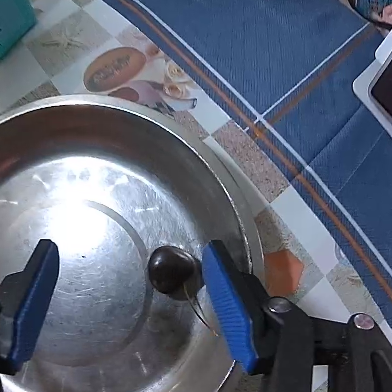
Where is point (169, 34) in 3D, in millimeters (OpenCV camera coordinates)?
(-18, -135, 233)

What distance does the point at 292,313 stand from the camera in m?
0.08

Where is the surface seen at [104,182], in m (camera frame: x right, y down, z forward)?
(-0.060, -0.009, 0.196)

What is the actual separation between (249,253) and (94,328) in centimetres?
10.5

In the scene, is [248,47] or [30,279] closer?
[30,279]

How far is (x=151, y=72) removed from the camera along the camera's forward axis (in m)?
0.22

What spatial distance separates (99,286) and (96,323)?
0.080 ft

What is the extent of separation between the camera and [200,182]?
0.583ft

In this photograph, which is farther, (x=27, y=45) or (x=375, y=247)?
(x=27, y=45)

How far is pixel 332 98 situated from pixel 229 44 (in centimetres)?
9.6

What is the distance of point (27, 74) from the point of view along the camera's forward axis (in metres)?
0.22

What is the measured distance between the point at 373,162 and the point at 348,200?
1.62 inches

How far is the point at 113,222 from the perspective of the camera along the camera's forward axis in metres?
0.19

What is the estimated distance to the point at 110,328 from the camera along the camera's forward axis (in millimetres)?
173

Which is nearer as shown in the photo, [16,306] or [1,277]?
[16,306]

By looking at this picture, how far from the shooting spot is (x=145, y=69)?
0.22 metres

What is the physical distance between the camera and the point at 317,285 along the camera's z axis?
18.3 cm
